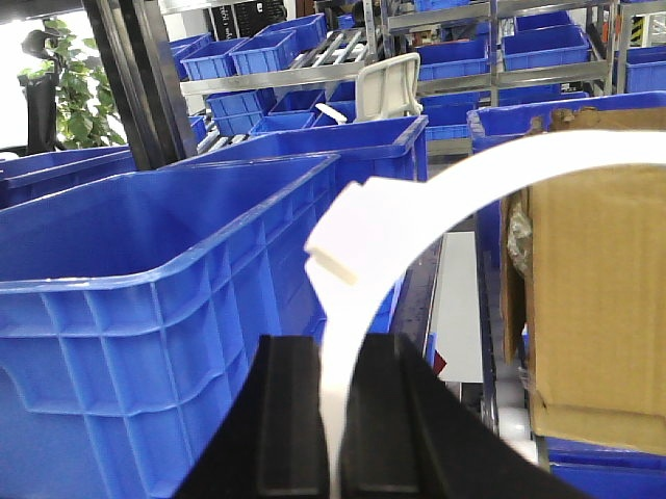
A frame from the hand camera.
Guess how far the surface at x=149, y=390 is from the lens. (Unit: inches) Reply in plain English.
The depth of the surface at x=149, y=390 is 11.1 in.
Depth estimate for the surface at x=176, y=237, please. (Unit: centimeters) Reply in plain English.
From the viewpoint of this photo, the surface at x=176, y=237 is 71.3 cm away.
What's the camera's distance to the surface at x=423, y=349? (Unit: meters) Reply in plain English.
The depth of the surface at x=423, y=349 is 0.448 m.
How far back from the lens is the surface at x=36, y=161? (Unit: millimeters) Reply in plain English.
The depth of the surface at x=36, y=161 is 1180 mm.
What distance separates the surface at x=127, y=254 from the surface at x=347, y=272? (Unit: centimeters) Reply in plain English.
The actual distance between the surface at x=127, y=254 and the surface at x=347, y=272 is close to 66.7 cm.
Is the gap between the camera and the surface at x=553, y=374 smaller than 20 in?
Yes.
